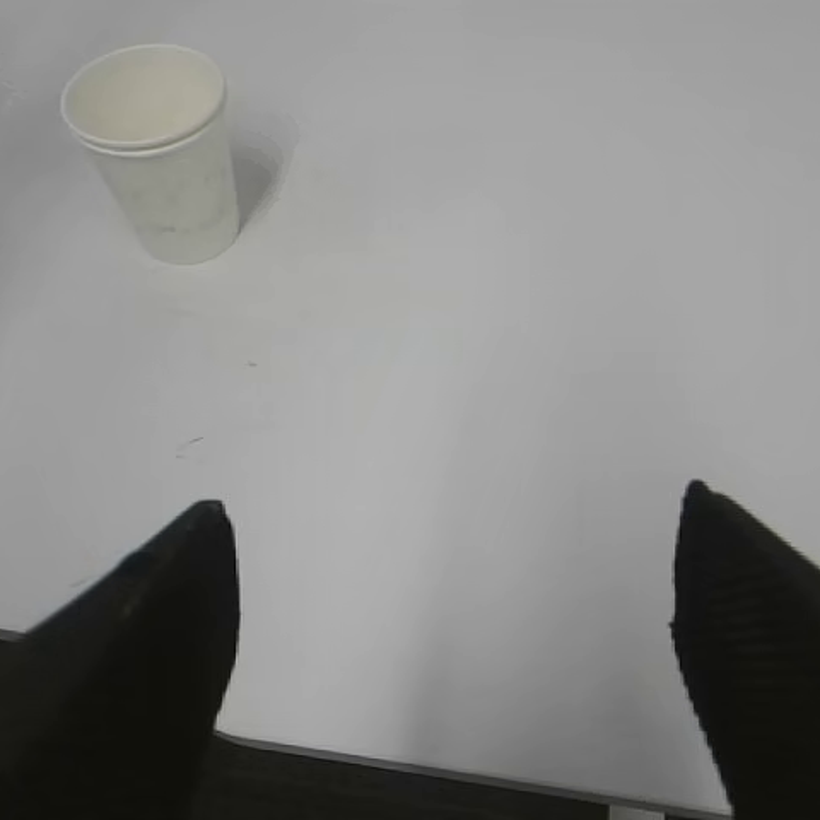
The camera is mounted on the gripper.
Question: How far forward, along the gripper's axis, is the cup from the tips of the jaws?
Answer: 286 mm

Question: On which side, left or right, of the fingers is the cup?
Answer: left

